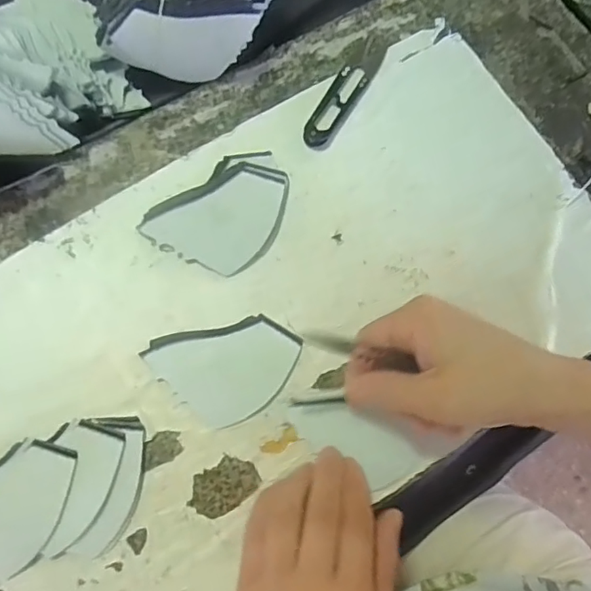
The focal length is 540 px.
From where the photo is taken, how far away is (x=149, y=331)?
0.339 m

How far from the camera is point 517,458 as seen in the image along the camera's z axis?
1.466ft

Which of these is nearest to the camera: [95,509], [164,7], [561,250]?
[95,509]

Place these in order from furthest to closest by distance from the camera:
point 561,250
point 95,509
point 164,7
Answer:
point 561,250, point 164,7, point 95,509

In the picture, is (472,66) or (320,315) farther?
(472,66)

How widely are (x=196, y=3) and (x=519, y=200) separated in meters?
0.255

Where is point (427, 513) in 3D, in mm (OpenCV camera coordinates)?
(110, 182, 449)

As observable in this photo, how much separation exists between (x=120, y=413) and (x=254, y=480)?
0.296 feet

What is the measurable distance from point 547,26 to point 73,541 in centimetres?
49.2

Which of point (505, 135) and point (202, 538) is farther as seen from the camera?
point (505, 135)

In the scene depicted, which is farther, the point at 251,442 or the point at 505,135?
the point at 505,135

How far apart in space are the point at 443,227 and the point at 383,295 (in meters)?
0.068

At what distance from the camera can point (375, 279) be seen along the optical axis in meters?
0.358

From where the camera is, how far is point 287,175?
371mm

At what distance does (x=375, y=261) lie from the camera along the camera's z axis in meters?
0.360

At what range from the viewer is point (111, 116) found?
383mm

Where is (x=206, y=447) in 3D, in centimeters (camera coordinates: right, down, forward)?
(-5.4, 9.2, 32.4)

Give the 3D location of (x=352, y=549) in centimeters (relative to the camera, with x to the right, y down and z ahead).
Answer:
(3.0, 13.2, 27.9)

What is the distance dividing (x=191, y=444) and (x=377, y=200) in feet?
0.669

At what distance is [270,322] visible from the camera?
1.133ft

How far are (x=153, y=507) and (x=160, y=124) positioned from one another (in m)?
0.252

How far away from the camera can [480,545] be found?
0.464m

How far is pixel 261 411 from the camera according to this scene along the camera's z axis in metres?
0.331
